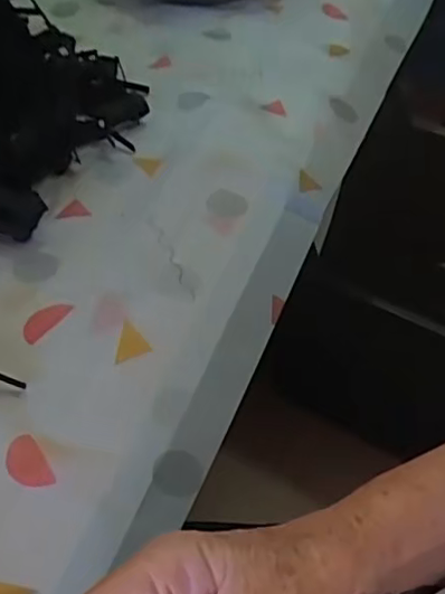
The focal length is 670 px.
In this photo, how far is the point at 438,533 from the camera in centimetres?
28.6

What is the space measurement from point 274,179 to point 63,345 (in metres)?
0.216

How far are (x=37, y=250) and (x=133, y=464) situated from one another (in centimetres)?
20.4

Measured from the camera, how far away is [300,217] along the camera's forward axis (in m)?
0.534

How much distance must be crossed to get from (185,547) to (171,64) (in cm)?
54.8

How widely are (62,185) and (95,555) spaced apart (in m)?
0.321

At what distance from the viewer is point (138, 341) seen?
42.9 centimetres

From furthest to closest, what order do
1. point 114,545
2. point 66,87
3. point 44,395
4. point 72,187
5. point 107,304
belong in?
point 66,87
point 72,187
point 107,304
point 44,395
point 114,545

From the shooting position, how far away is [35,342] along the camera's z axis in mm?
446

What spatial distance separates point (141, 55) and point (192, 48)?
0.052 metres

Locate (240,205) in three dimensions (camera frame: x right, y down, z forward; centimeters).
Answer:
(1.5, -7.0, 53.3)

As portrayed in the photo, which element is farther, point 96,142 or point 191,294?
point 96,142

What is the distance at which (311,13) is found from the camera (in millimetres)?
733

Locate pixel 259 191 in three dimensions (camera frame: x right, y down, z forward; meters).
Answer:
(0.030, -0.081, 0.536)

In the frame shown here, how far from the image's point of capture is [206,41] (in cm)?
71.0

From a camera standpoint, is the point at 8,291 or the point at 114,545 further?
the point at 8,291

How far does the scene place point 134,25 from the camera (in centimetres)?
75.5

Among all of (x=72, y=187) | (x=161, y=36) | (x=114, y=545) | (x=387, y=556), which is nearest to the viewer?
(x=387, y=556)

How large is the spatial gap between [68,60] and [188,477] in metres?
0.438

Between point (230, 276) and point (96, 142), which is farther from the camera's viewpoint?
point (96, 142)

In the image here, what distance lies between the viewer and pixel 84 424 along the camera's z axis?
1.286 feet

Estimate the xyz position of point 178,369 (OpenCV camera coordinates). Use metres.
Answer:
(-0.027, 0.046, 0.421)

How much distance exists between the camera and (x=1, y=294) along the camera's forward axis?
0.476m
